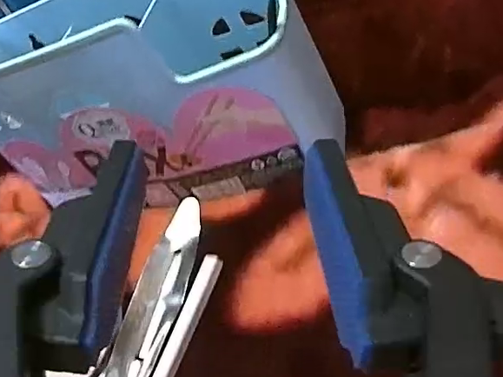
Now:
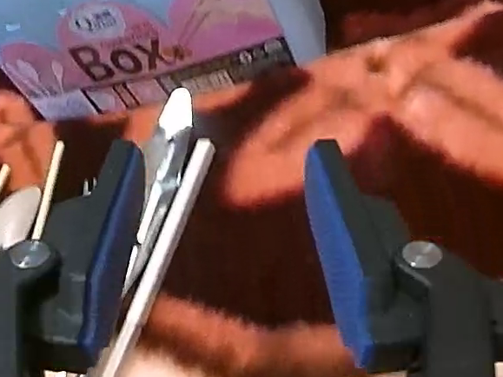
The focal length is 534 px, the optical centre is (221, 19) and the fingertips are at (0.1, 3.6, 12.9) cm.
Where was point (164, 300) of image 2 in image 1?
out of view
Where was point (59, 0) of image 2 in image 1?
[61, 104]
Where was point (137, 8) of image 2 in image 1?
[142, 117]
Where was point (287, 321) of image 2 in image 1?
out of view
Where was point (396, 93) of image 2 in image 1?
[416, 211]
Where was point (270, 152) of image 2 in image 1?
[280, 272]
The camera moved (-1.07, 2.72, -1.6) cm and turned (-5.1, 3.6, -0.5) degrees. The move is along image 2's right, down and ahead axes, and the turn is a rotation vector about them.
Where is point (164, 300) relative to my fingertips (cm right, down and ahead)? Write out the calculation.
In image 1: out of view, so can't triangulate
Depth by eye ≈ 18.4 cm
Right of the camera ≈ -2.2 cm
Down from the camera ≈ 10.8 cm
From the fingertips = (right, down, depth) − fingertips = (-2.2, 10.8, 18.4) − (0.1, 3.6, 12.9) = (-2.3, 7.2, 5.5) cm
Between the fingers? no
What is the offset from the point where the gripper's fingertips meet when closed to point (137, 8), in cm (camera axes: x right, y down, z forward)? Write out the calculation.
In image 1: (142, 117)
Lens distortion: small
Corrected for the turn = (142, 117) rotated by (5.1, -3.6, 0.5) degrees = (108, 69)
Disparity in y = 69 − 8 = 61 px
Pixels from centre = 69 − 19 = 50 px
Depth = (focal length × move down − pixels from centre × move ahead) / disparity = (534 × 2.72 − 50 × (-1.6)) / 61 = (1452.48 − (-80)) / 61 = 1532.48 / 61 = 25.1 cm
Right of the camera = (x − centre x) × depth / focal length = (137 − 221) × 25.1 / 534 = -3.9 cm
Down from the camera = (y − centre y) × depth / focal length = (8 − 19) × 25.1 / 534 = -0.5 cm
From the fingertips = (right, down, depth) − fingertips = (-3.9, -0.5, 25.1) − (0.1, 3.6, 12.9) = (-4.0, -4.1, 12.2) cm
Between the fingers? no
